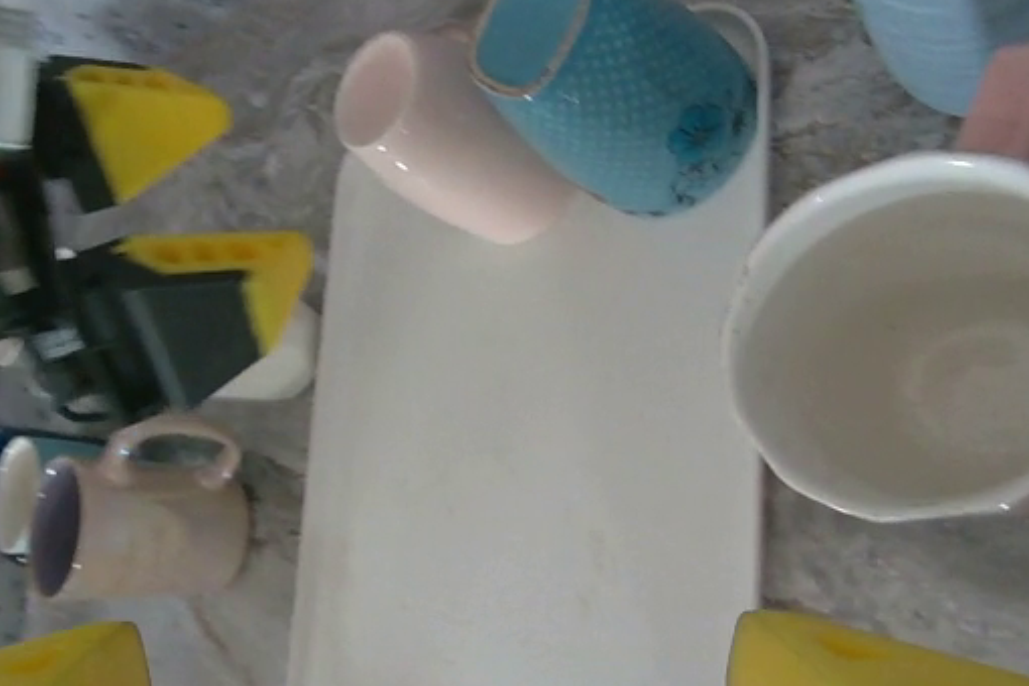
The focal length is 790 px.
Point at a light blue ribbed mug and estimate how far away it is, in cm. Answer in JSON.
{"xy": [610, 77], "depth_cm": 27.3}
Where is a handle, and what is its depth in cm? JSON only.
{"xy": [214, 475], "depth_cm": 51.5}
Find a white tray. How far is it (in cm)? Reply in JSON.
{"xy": [529, 576], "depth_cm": 36.5}
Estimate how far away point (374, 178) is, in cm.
48.9
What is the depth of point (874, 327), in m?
0.251
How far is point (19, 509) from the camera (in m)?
0.573
